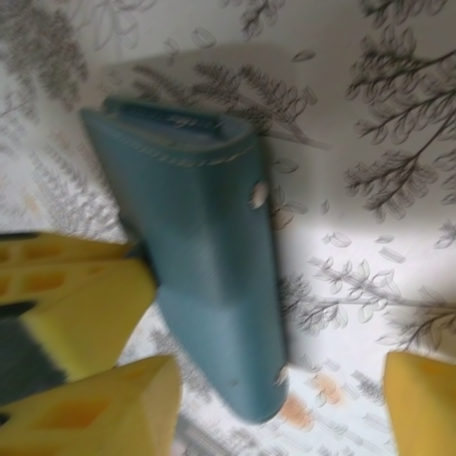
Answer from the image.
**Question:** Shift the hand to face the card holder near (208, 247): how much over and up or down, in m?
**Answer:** Adjust 0.018 m to the left and 0.029 m up.

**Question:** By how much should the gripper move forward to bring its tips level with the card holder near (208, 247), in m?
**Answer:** The card holder near (208, 247): 0.011 m.

